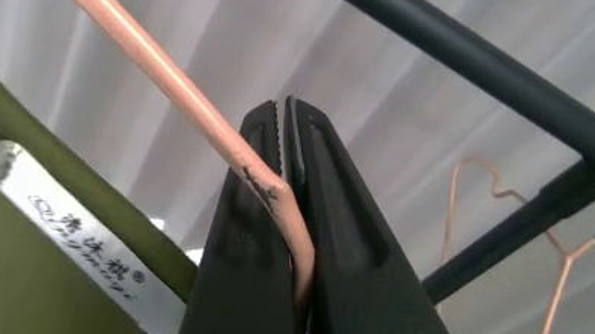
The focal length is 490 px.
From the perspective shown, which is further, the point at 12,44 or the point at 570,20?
the point at 12,44

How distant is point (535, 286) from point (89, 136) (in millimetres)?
1145

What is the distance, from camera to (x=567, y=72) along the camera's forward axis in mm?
908

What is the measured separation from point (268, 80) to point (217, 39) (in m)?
0.14

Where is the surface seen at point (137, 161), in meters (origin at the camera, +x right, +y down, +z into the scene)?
(-0.418, -0.014, 1.249)

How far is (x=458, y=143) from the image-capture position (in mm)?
1045

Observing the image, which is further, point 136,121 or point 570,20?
point 136,121

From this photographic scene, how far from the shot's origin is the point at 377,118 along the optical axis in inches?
41.08

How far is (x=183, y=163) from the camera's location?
1234 mm

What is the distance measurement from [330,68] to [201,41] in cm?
27.5

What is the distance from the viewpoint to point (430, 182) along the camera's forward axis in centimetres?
112.0

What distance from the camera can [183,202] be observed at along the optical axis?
132.4cm

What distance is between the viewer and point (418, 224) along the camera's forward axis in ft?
3.95

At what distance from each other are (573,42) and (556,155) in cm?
24.2

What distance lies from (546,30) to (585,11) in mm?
61

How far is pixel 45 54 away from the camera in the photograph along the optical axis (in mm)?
1099

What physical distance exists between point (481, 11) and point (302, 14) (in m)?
0.31

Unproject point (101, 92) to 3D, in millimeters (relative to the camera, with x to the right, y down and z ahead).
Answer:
(-475, -180, 1136)

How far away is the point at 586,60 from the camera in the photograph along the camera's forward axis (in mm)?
888

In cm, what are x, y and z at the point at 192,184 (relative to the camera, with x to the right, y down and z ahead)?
(-27.9, 4.4, 127.7)
